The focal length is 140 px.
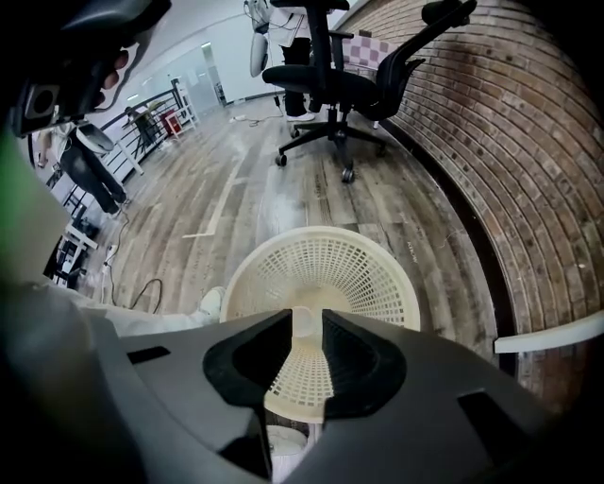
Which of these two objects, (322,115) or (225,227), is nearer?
(225,227)

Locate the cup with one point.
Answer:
[303, 326]

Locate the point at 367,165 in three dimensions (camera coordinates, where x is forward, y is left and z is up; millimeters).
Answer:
(715, -366, 434)

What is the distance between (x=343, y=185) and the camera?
641mm

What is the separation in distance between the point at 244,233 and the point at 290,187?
0.307 meters

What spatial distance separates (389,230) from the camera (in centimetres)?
50.9

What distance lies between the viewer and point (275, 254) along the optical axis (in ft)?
0.806

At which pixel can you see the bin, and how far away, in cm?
(360,274), 23.7 cm

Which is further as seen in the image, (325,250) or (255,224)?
(255,224)

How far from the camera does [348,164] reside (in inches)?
23.67

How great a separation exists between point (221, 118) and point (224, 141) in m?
1.301

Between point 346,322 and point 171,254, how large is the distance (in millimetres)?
808

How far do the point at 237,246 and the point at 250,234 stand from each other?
0.227 feet

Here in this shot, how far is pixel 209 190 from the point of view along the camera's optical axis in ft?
2.361

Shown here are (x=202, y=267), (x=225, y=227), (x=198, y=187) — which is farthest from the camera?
(x=198, y=187)

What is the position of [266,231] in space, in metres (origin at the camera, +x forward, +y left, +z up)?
(0.550, 0.147, 0.042)

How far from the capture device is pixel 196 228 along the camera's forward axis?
0.594 meters

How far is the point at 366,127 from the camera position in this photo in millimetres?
1024

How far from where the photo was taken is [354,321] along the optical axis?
0.286 feet
